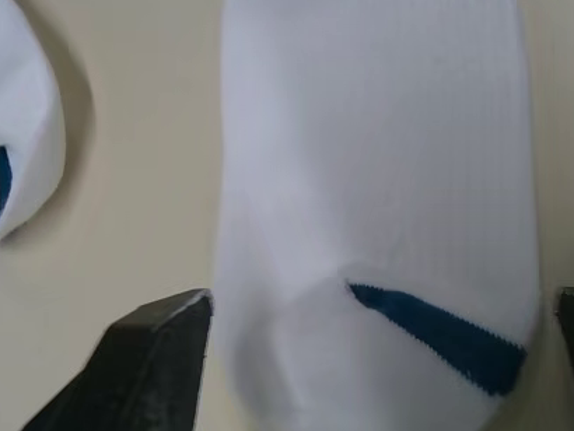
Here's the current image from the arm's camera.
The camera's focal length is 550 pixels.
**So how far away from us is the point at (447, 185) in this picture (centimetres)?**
Roughly 10.1 centimetres.

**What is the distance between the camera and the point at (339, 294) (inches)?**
Looks like 4.2 inches.

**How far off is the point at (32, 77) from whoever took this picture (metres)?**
Its depth is about 0.199 metres.

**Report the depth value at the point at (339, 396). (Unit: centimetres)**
Close to 10.4 centimetres.

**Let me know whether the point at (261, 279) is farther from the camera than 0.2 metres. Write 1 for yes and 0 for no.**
0

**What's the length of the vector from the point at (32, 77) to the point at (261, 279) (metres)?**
My estimate is 0.127 metres.

